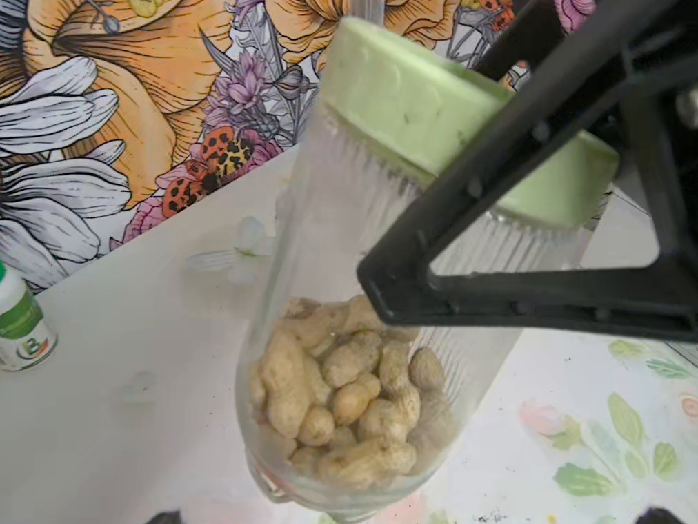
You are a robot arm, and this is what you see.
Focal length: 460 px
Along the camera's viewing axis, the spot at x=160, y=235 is 60.3 centimeters out.
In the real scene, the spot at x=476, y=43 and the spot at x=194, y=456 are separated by 60.3 centimeters, point to point.
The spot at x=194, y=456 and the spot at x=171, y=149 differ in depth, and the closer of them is the spot at x=194, y=456.
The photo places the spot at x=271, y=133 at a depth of 72.4 centimeters.
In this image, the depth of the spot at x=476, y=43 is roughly 66.0 centimeters.
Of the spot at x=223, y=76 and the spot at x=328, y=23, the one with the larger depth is the spot at x=328, y=23.
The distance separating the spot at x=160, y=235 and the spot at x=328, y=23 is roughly 38.2 centimeters.
